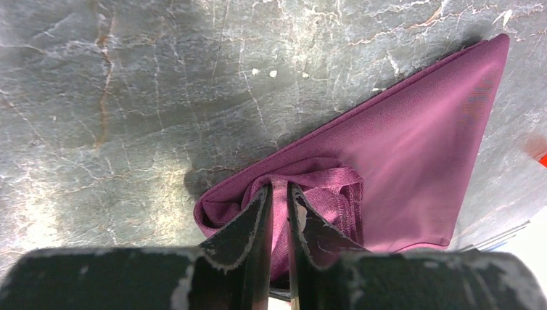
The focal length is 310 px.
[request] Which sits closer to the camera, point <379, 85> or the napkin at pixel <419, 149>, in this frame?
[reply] point <379, 85>
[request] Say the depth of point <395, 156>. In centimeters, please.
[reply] roughly 18 cm
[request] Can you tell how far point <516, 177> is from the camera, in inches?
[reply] roughly 14 in
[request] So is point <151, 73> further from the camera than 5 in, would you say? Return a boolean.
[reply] false
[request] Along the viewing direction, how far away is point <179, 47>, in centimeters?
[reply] roughly 9 cm
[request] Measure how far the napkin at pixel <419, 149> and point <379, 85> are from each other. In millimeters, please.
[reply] roughly 65 mm
